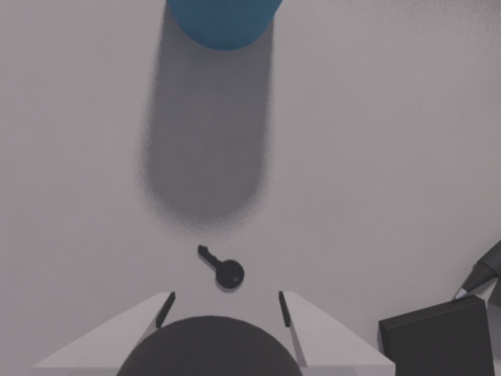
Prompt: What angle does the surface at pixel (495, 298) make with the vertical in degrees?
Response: 0

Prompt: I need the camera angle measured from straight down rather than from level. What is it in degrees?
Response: 8

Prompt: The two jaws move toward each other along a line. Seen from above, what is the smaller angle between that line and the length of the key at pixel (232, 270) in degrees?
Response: 44

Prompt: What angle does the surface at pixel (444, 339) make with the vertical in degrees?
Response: 90

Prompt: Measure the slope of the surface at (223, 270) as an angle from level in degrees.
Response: 1

